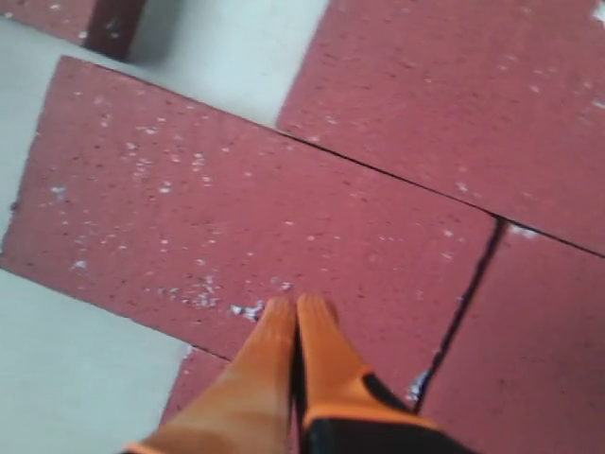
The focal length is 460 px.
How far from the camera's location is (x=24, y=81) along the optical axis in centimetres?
29.0

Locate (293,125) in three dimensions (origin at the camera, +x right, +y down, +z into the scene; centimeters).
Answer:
(-0.4, -4.1, 23.2)

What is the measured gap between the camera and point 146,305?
0.825 ft

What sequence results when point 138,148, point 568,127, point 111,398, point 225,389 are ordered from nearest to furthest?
point 225,389, point 568,127, point 138,148, point 111,398

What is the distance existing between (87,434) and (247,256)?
0.190 meters

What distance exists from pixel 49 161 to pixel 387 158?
17.6 cm

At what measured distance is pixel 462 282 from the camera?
0.231m

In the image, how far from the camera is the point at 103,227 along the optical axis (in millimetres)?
249

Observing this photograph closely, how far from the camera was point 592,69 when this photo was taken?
0.214 m

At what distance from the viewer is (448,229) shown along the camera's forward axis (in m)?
0.229

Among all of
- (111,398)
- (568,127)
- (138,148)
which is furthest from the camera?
(111,398)

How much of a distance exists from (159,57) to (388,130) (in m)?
0.149

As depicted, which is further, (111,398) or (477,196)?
(111,398)

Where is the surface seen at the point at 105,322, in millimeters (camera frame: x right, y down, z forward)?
(-128, 75, 307)

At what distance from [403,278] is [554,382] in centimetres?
8.9

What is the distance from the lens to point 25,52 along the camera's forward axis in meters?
0.288

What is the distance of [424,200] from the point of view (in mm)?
229

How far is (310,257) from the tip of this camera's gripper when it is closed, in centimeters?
11.9

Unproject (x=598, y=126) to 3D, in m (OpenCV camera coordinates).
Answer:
(0.137, -0.037, 0.216)

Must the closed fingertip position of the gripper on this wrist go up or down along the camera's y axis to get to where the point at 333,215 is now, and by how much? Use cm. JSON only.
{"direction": "up", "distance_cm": 2.8}

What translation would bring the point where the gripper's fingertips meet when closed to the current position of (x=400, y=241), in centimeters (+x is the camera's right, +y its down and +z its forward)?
(5.0, -1.5, 11.3)

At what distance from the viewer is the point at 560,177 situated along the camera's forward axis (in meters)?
0.221

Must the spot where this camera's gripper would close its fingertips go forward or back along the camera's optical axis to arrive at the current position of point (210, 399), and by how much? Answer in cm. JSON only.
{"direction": "back", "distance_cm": 4.8}

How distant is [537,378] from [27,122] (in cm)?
32.4

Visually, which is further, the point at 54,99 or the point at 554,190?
the point at 54,99

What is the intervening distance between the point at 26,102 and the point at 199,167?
0.137 m

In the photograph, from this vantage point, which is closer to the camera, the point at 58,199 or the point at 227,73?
the point at 58,199
